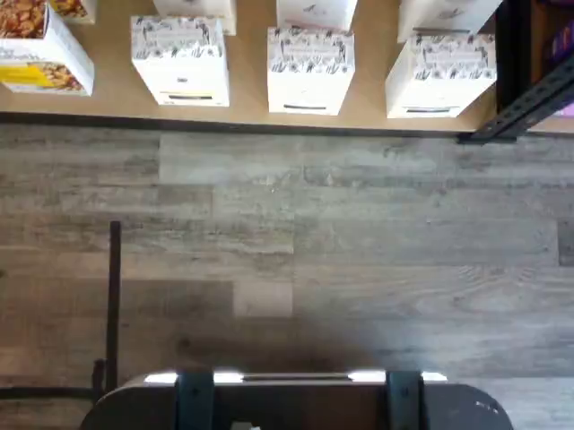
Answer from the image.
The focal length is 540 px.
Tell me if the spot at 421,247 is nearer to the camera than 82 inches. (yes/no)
Yes.

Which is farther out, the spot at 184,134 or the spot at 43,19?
The spot at 184,134 is farther.

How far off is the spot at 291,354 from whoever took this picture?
That's 37.3 inches.

